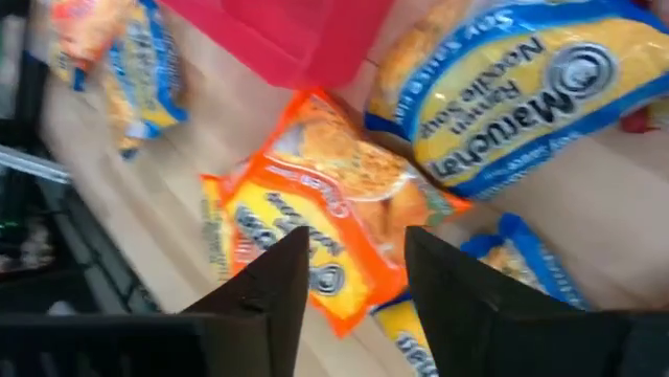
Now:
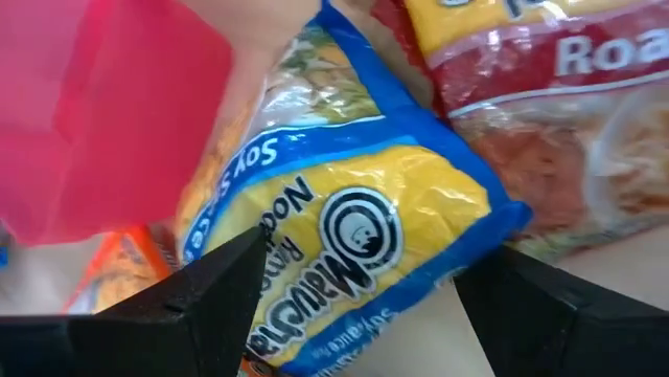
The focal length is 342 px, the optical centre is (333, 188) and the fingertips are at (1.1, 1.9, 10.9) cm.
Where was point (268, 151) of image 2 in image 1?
[503, 19]
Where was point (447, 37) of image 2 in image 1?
out of view
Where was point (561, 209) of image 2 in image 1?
out of view
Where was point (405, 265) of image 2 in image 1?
[610, 94]
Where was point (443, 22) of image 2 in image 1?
out of view
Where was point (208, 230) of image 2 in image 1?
[431, 80]
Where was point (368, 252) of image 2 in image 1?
[583, 87]
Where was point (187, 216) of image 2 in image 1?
[400, 72]
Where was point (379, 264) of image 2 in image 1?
[589, 95]
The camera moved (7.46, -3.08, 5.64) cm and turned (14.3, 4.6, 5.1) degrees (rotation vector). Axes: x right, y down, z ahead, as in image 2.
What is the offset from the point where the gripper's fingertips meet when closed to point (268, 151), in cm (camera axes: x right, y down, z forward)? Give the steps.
Match in image 1: (503, 19)
Lens distortion: small
Corrected for the turn = (503, 19) rotated by (-14.3, -4.6, -5.1) degrees = (447, 108)
Shift in x = 447 - 268 = 179 px
Pixels from centre = 447 - 333 = 114 px
Depth = (focal length * move right - pixels from centre * move ahead) / shift = (342 * 7.46 - 114 * 5.64) / 179 = (2551.32 - 642.96) / 179 = 1908.36 / 179 = 10.7 cm
Right of the camera = (x - centre x) * depth / focal length = (268 - 333) * 10.7 / 342 = -2.0 cm
Down from the camera = (y - centre y) * depth / focal length = (151 - 188) * 10.7 / 342 = -1.2 cm
Offset = (right, down, depth) - fingertips = (-2.0, -1.2, 10.7) - (1.1, 1.9, 10.9) = (-3.1, -3.1, -0.2) cm
Would the fingertips close on that exact spot? no
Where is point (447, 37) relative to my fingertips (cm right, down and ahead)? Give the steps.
Match in image 1: out of view, so can't triangulate
Depth by eye ~ 10.8 cm
Right of the camera = (x - centre x) * depth / focal length = (447 - 333) * 10.8 / 342 = 3.6 cm
Down from the camera = (y - centre y) * depth / focal length = (37 - 188) * 10.8 / 342 = -4.8 cm
Offset = (right, down, depth) - fingertips = (3.6, -4.8, 10.8) - (1.1, 1.9, 10.9) = (2.5, -6.7, -0.1) cm
Would the fingertips close on that exact spot? no
